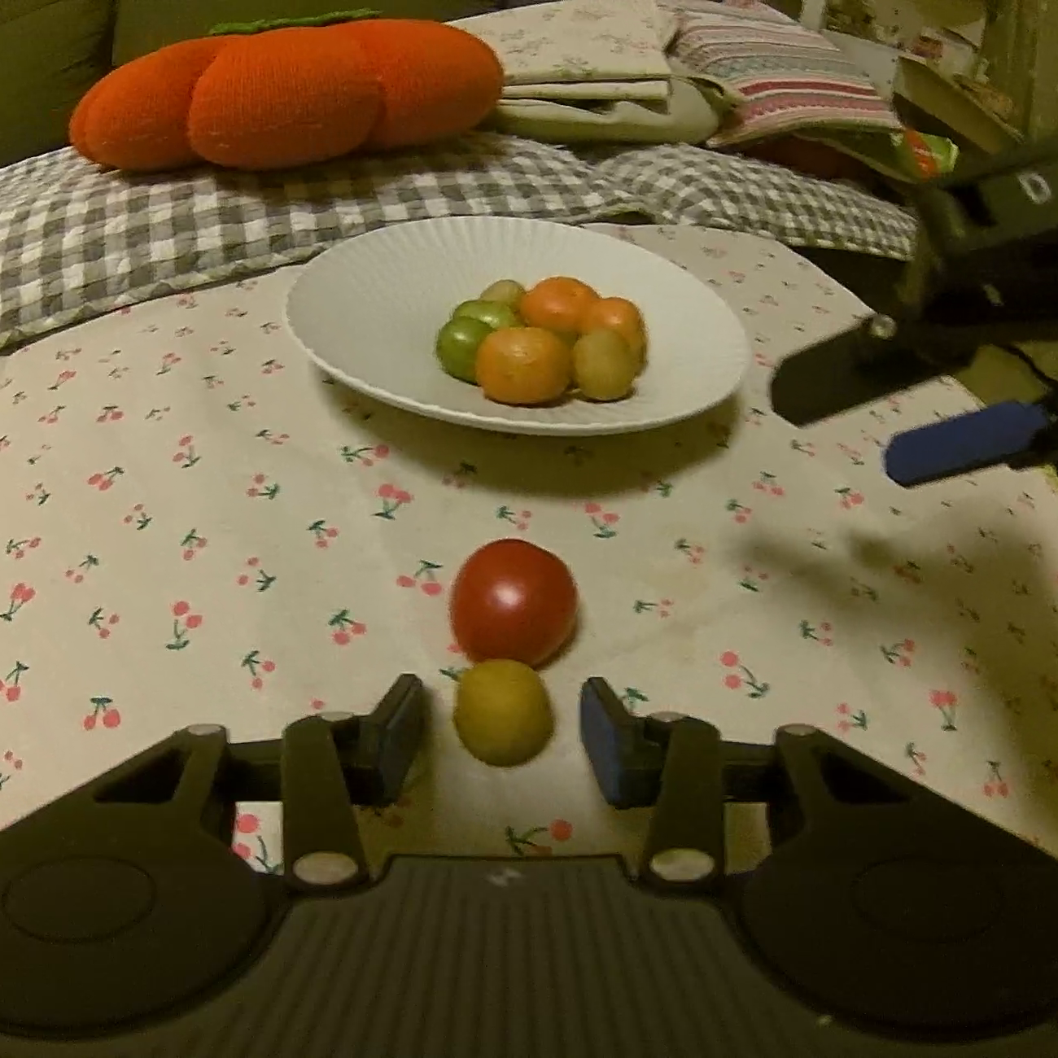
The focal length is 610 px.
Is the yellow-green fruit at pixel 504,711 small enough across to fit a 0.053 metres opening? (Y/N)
Y

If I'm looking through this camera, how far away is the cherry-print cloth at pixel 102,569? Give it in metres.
0.185 metres

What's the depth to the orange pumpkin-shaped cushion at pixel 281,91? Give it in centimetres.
27.6 centimetres

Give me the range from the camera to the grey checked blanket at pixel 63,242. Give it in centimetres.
27.5 centimetres

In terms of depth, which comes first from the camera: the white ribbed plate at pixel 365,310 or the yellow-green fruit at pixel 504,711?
the yellow-green fruit

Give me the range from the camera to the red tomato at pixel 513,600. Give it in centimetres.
16.3 centimetres

